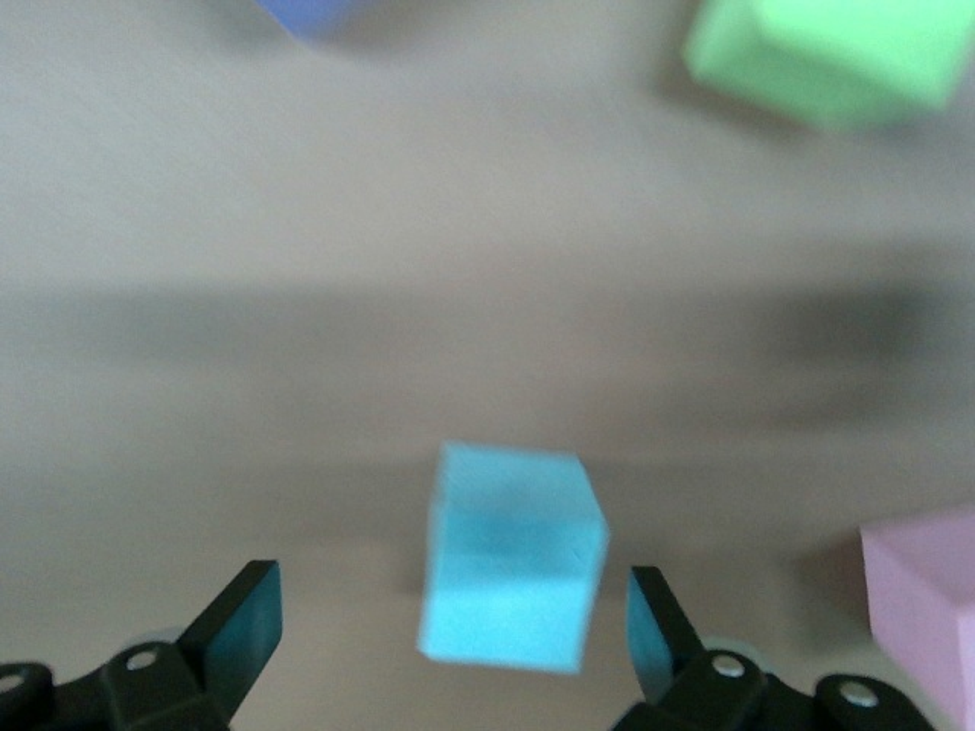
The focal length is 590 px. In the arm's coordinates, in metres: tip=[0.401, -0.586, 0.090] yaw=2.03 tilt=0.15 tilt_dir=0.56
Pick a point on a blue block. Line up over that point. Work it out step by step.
Blue block: at (511, 556)
Where the gripper would land: (460, 527)
Gap right in the picture ~ 0.017 m
Gap up in the picture ~ -0.012 m
Picture right, in the arm's axes = (cos(yaw), sin(yaw)) = (cos(2.03), sin(2.03)) = (-0.443, 0.896)
Picture up, in the arm's axes = (-sin(yaw), cos(yaw)) = (-0.896, -0.443)
Move = gap right * picture right + gap up * picture up = 0.017 * (-0.443, 0.896) + (-0.012) * (-0.896, -0.443) = (0.003, 0.021) m
Target = tip + move = (0.401, -0.586) + (0.003, 0.021) = (0.404, -0.565) m
Length of the move = sqrt(0.003**2 + 0.021**2) = 0.021 m
Lined up already (within 0.02 m)? 0.021 >= 0.02, so no
